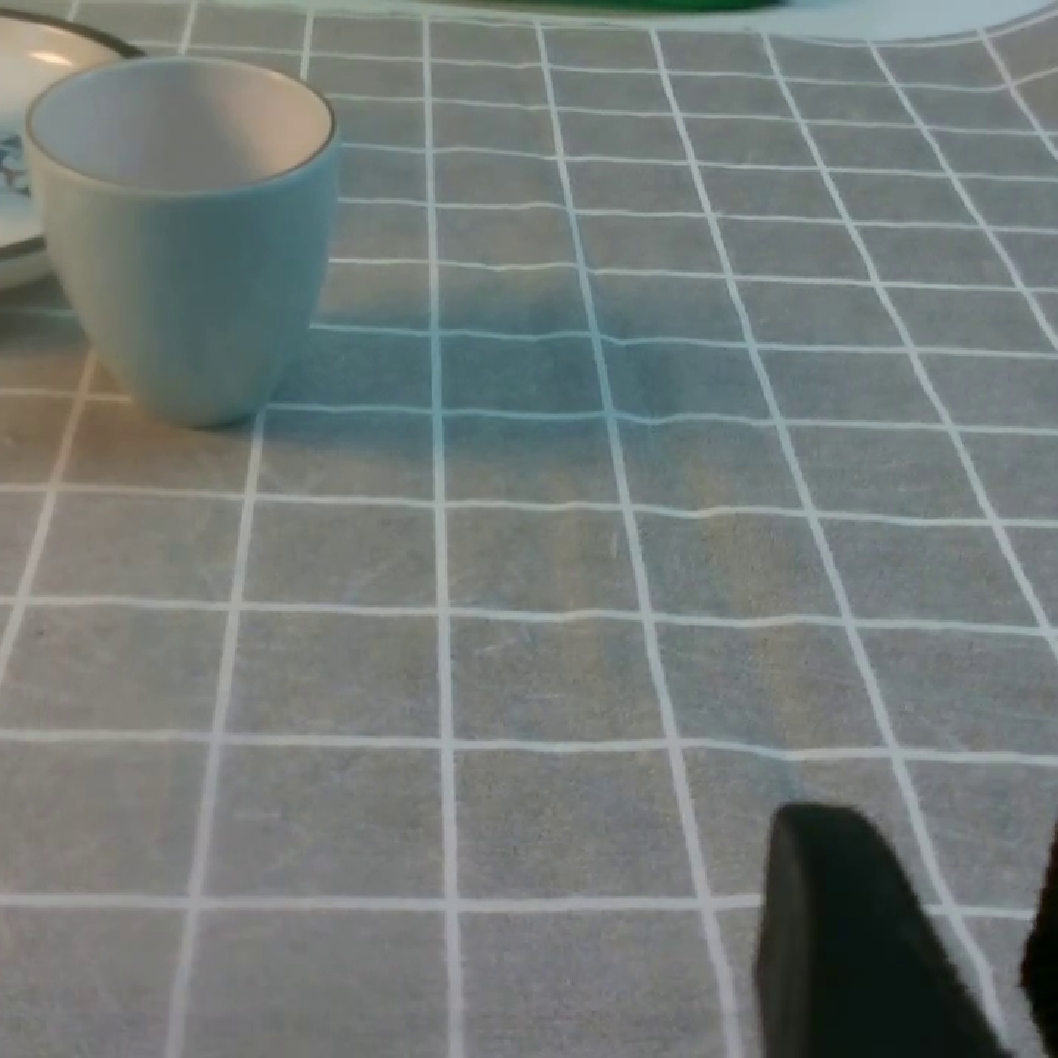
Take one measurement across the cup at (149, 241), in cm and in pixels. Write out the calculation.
Real size: about 6.7 cm
Edges: (46, 241), (329, 241)
Apparent size = 329 - 46 = 283 px
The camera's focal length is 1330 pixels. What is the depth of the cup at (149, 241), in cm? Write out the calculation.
Distance = focal length * real size / apparent size = 1330 * 6.7 / 283 = 31.5 cm
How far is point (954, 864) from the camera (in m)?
0.270
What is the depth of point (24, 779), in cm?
27.0
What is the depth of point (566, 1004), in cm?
24.2
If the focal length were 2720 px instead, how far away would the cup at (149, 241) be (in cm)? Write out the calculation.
Distance = focal length * real size / apparent size = 2720 * 6.7 / 283 = 64.4 cm
